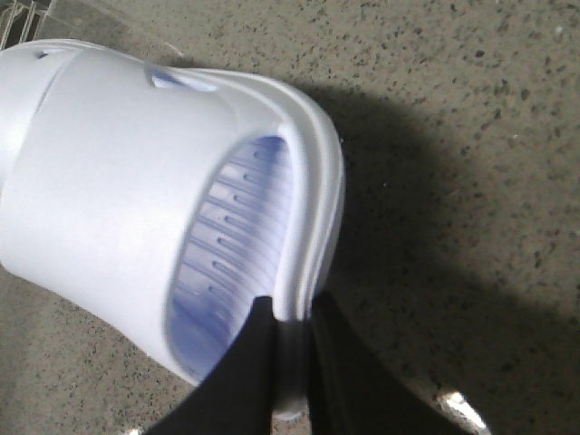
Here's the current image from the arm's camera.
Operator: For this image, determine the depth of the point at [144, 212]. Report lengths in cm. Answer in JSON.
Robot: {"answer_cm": 13.0}
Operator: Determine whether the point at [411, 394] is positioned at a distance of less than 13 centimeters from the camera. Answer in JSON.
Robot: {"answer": true}
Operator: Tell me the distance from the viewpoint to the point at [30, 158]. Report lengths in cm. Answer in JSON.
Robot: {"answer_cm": 14.7}
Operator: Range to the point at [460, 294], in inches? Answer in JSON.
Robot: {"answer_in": 5.6}
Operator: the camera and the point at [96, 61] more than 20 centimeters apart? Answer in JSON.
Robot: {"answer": false}
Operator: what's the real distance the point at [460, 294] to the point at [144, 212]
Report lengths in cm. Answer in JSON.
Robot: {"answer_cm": 10.1}
